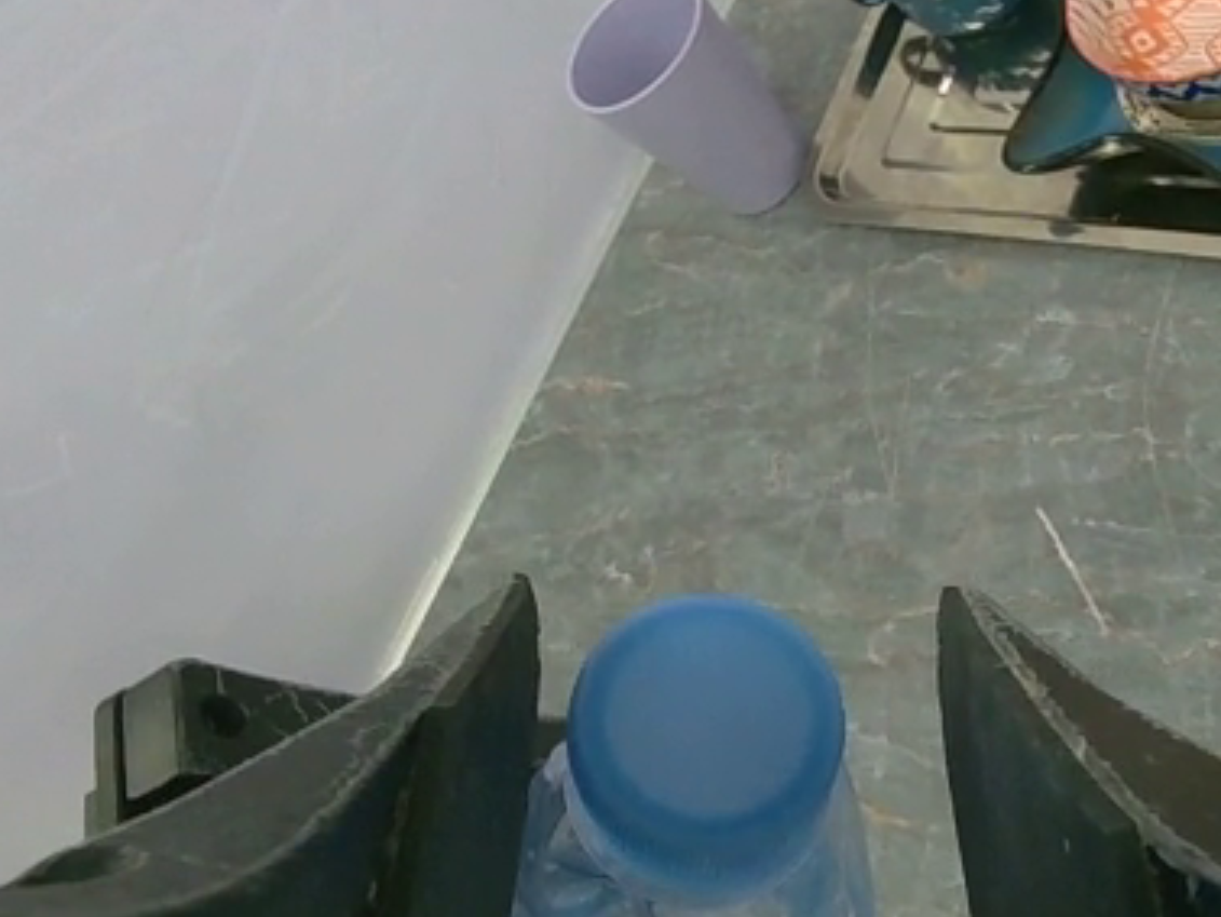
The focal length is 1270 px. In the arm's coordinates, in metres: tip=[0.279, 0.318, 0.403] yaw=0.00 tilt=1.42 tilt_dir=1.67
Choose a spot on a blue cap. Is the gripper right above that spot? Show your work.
Blue cap: pixel (707, 727)
Spot straight below the gripper: (738, 616)
Offset right in the picture: about -0.003 m
Offset up in the picture: about -0.013 m
Picture right, in the arm's axes = (cos(yaw), sin(yaw)) = (cos(0.00), sin(0.00)) = (1.000, 0.000)
Picture up, in the arm's axes = (-sin(yaw), cos(yaw)) = (0.000, 1.000)
Move = offset right * picture right + offset up * picture up = -0.003 * (1.000, 0.000) + (-0.013) * (0.000, 1.000) = (-0.003, -0.013) m
Goal = tip + move = (0.279, 0.318) + (-0.003, -0.013) = (0.276, 0.305) m
Distance to move = sqrt((-0.003)^2 + (-0.013)^2) = 0.013 m
Lined up (within 0.02 m)? 0.013 < 0.02, so yes
